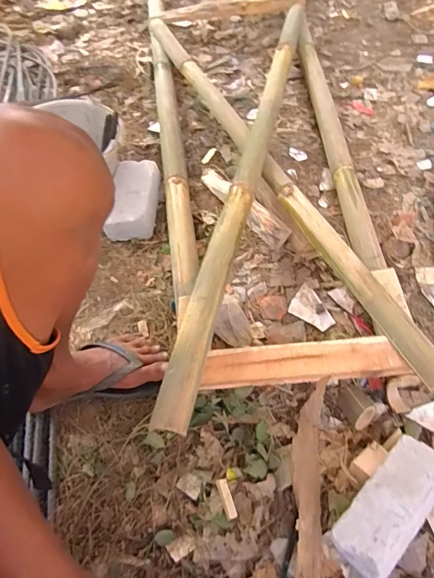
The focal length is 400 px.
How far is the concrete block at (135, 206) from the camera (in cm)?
96.3
